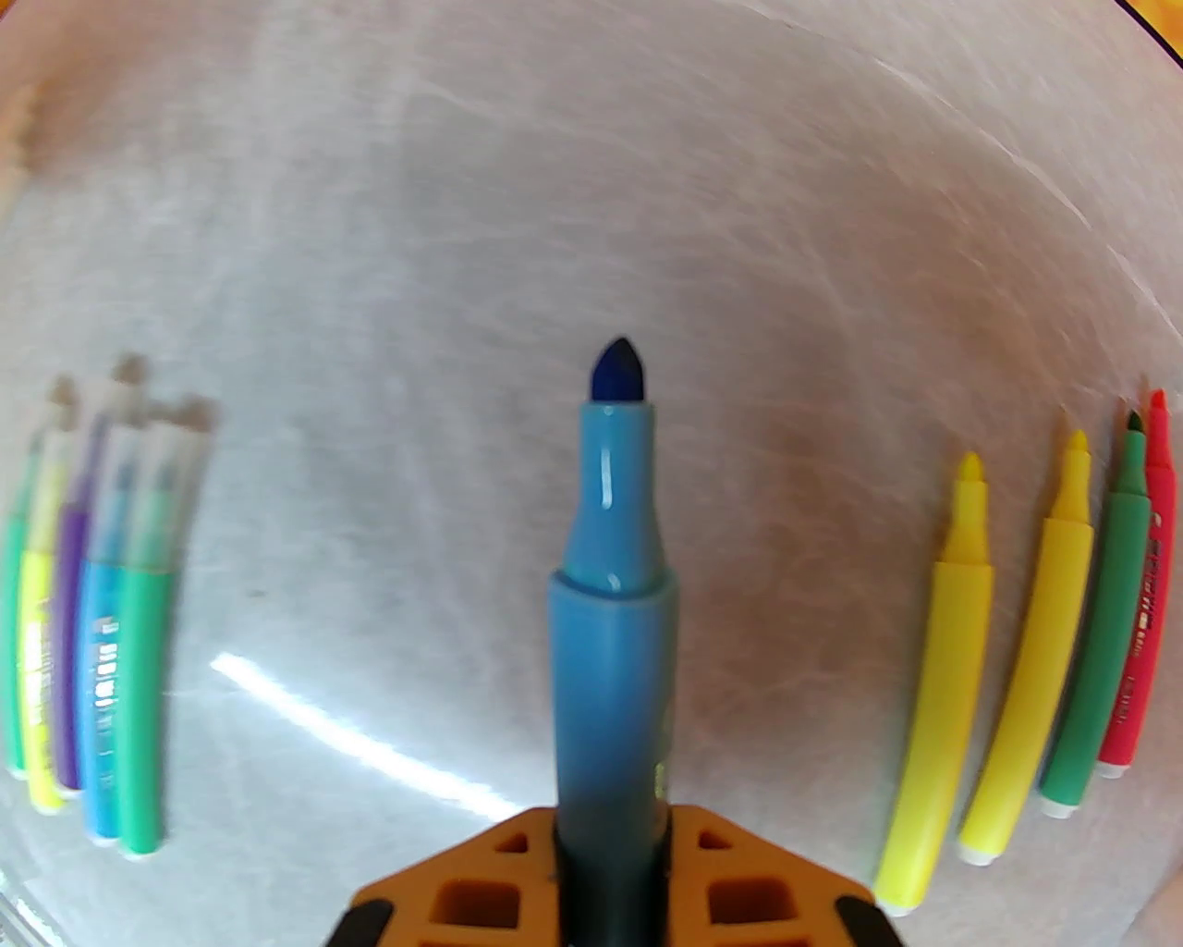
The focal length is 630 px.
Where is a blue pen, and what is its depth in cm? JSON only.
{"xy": [614, 590], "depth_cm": 6.6}
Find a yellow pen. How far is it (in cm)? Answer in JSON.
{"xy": [963, 577], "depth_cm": 12.2}
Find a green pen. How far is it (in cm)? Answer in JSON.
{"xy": [1111, 633], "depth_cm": 12.3}
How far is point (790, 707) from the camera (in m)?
0.134
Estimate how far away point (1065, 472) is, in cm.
12.7
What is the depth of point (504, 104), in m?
0.129
